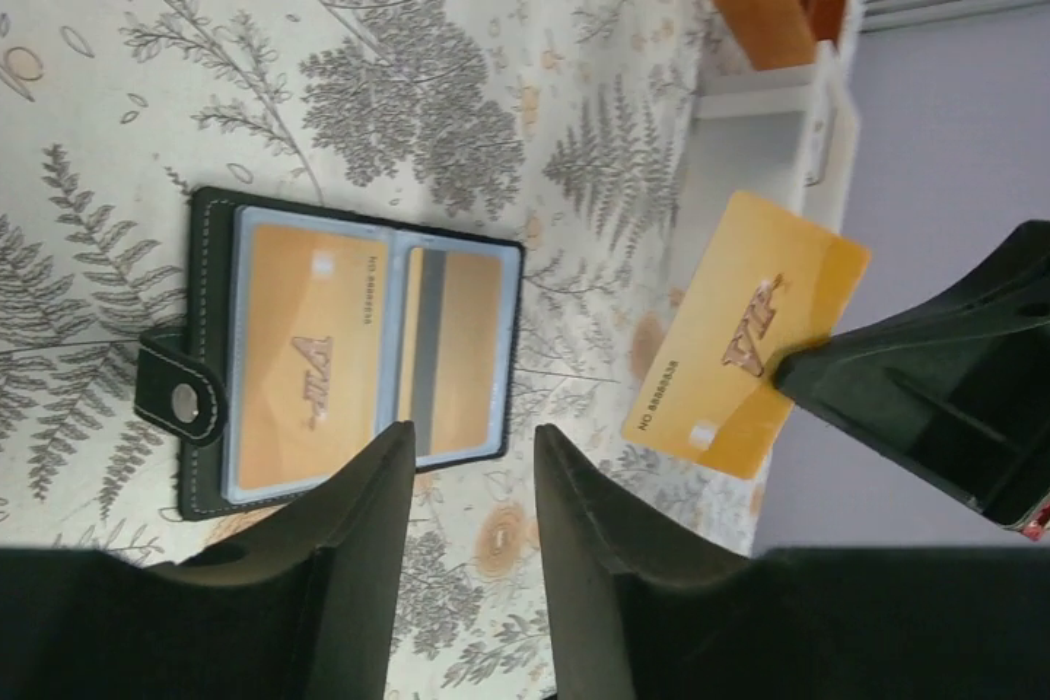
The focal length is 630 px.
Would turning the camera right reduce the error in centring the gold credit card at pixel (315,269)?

no

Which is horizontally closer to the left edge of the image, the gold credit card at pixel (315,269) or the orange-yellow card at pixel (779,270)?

the gold credit card

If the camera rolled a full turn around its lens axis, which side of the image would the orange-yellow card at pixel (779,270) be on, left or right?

right

